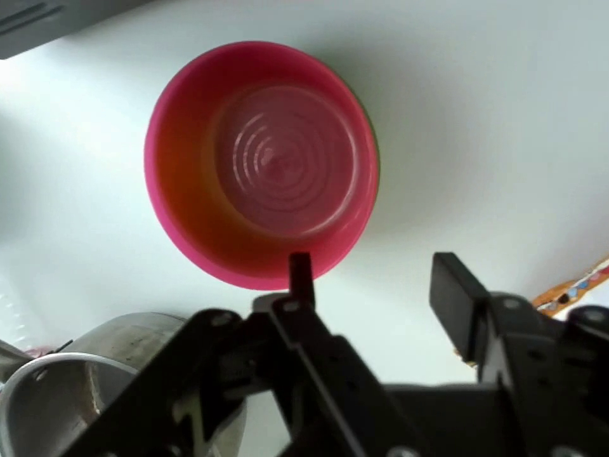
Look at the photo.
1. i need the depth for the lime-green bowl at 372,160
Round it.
roughly 9 in
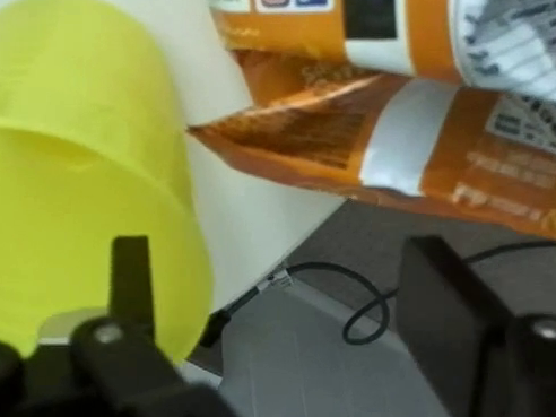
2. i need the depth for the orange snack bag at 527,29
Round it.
roughly 7 in
